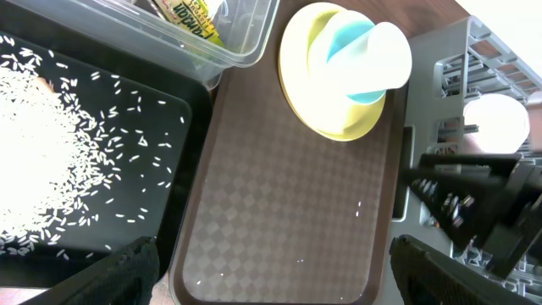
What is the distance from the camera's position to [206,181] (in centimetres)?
29.0

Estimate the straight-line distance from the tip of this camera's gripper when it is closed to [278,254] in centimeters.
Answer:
25.0

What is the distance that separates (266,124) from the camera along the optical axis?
0.330 meters

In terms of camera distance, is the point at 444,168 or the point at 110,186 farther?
the point at 444,168

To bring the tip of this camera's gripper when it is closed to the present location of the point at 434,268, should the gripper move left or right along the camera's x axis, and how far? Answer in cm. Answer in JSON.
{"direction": "right", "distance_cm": 4.2}

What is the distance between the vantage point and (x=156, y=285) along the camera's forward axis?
0.260 meters

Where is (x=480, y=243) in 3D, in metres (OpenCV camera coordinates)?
(0.154, 0.067, 0.203)

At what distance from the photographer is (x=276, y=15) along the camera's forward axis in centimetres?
34.5

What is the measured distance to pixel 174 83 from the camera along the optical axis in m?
0.269

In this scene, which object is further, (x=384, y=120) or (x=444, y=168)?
(x=384, y=120)

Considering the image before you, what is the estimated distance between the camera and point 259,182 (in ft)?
1.054

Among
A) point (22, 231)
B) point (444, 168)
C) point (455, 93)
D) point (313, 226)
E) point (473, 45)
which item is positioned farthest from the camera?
point (473, 45)

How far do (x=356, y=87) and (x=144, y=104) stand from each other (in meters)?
0.240

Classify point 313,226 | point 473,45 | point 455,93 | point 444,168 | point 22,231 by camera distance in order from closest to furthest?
point 22,231, point 444,168, point 313,226, point 455,93, point 473,45

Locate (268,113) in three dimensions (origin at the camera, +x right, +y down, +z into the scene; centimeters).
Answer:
(-0.7, -4.8, 33.2)

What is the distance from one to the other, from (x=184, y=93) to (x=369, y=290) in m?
0.365

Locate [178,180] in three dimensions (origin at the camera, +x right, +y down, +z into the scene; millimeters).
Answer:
(-95, 27, 273)

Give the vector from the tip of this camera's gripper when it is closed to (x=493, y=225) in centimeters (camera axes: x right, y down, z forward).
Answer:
(16.0, 1.9, 10.2)

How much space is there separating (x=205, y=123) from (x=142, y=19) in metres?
0.114

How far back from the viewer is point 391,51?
31.1 centimetres

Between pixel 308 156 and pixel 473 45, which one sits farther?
pixel 473 45

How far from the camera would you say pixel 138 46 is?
0.739ft

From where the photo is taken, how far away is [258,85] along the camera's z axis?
32.7cm

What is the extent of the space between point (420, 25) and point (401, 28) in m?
0.058

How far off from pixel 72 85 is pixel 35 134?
0.163 ft

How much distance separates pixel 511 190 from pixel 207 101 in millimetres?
265

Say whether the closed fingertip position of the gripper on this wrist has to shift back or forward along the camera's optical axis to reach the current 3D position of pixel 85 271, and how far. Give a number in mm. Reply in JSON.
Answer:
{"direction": "back", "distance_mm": 26}
